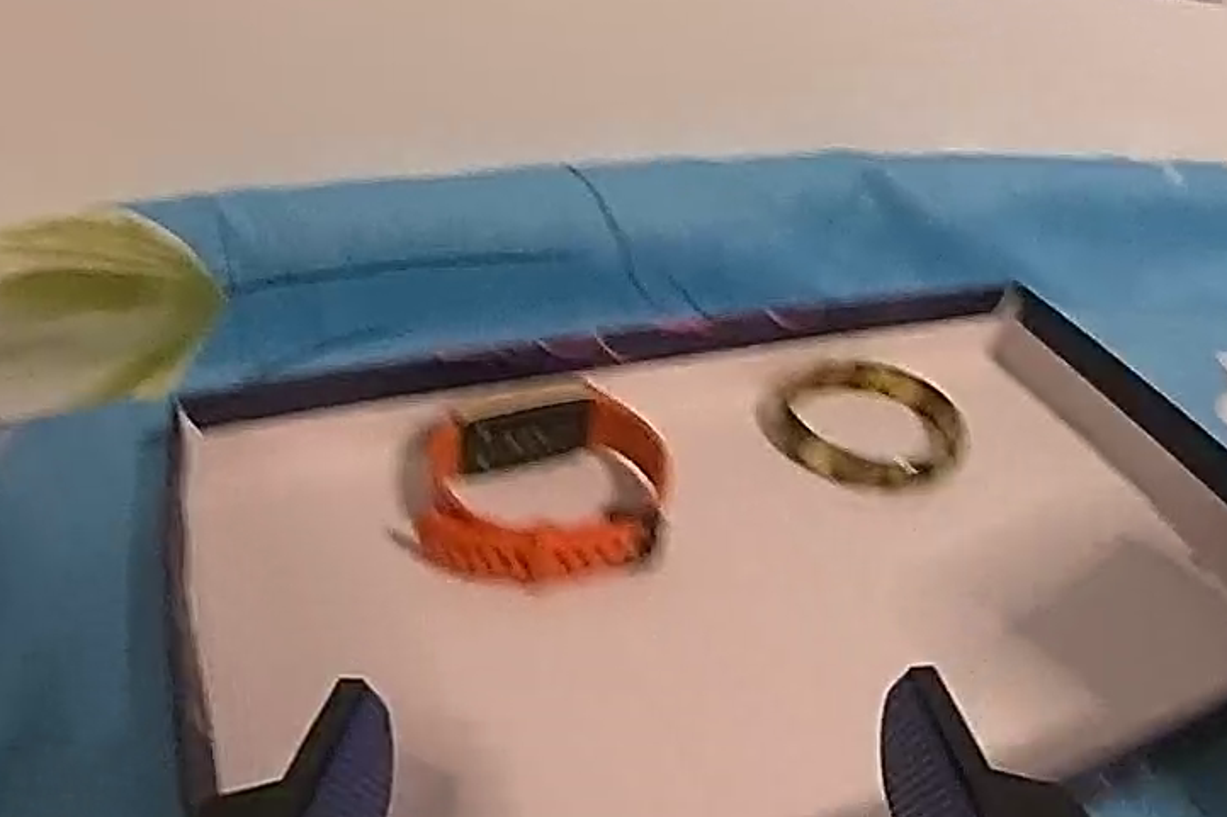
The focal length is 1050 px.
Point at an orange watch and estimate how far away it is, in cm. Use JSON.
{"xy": [515, 432], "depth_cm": 29.7}
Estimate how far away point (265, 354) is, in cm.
37.2
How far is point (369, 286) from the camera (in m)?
0.371
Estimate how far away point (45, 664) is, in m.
0.224
